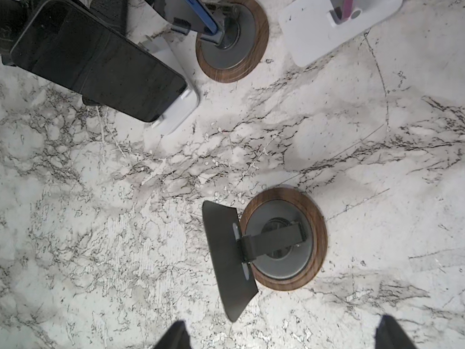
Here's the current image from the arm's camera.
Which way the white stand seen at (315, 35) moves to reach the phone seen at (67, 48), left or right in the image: left.
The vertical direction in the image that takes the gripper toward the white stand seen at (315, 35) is up.
